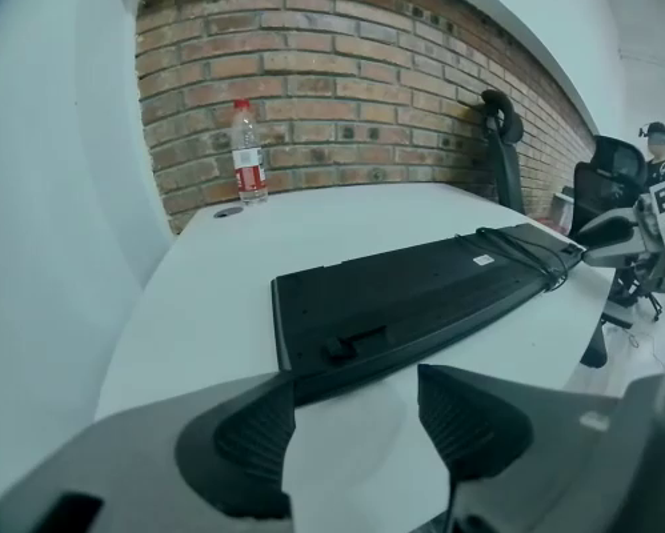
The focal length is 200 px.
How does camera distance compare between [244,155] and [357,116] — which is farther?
[357,116]

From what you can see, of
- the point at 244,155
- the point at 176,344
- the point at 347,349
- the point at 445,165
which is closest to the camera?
the point at 347,349

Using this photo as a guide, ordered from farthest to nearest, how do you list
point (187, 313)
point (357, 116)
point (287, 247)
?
point (357, 116), point (287, 247), point (187, 313)

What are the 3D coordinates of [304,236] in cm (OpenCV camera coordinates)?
(-4.1, -4.4, 29.6)

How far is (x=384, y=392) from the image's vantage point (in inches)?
4.38

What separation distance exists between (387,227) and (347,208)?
0.11m

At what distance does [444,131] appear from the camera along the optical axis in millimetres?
552

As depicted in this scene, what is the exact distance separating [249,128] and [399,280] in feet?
1.38

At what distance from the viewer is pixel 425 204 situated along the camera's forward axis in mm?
420

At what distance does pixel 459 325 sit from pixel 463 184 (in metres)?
0.80

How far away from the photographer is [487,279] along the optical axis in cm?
16.2

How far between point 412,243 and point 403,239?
1.6cm

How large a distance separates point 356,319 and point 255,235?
23.7cm

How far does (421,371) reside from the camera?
8.3cm

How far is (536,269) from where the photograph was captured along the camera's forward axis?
16.5 cm

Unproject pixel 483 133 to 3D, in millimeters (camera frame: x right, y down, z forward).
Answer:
(578, -533, 589)

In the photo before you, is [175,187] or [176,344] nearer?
[176,344]

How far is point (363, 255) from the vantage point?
0.810 feet

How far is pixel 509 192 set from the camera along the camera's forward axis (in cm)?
42.1

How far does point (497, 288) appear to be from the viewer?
0.492ft

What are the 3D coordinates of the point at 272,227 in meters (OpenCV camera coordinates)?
(-0.101, -0.066, 0.333)

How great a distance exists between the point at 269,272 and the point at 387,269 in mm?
129
